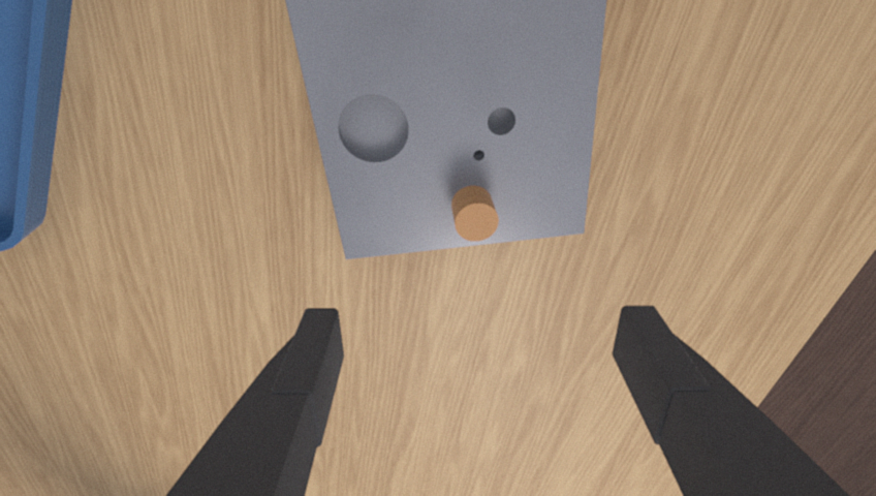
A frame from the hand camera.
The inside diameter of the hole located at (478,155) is 0.2 inches.
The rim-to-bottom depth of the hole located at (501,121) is 0.3 inches.
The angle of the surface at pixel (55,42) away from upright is 0 deg.
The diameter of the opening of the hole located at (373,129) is 1.2 inches.
